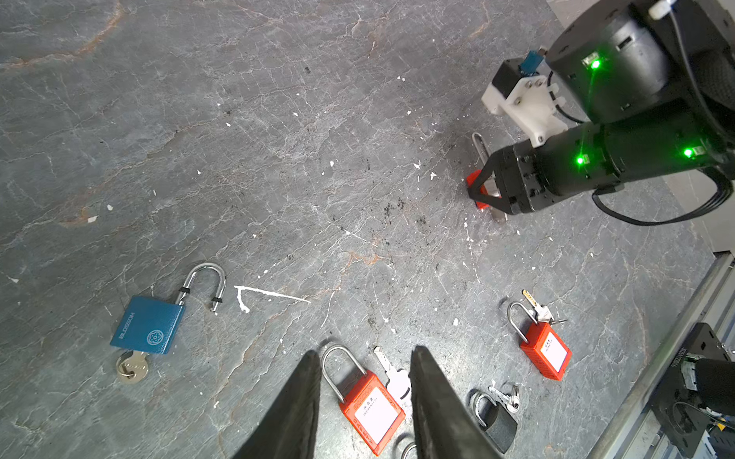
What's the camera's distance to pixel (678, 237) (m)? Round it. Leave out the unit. 0.48
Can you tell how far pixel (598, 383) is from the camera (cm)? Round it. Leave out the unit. 34
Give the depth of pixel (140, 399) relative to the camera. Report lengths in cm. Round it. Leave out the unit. 20
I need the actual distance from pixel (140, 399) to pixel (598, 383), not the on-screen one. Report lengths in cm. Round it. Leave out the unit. 49
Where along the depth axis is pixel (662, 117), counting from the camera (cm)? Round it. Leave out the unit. 18
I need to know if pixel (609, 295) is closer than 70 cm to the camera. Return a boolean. true
